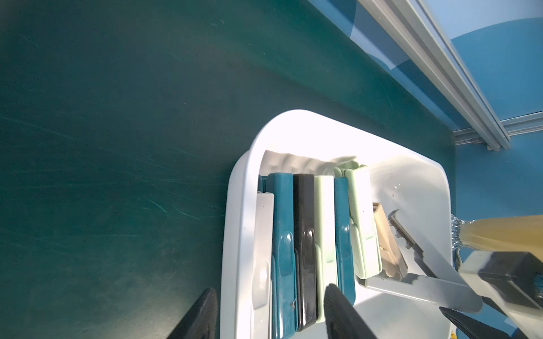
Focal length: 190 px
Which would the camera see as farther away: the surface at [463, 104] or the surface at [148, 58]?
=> The surface at [463, 104], by depth.
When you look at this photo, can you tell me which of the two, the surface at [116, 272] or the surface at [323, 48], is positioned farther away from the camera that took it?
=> The surface at [323, 48] is deeper.
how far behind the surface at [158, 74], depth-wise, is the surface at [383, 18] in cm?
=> 5.2 centimetres, approximately.
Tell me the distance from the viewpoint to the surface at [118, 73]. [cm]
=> The camera is 13.2 centimetres from the surface at [118, 73].
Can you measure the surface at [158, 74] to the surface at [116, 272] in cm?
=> I get 13.6 centimetres.
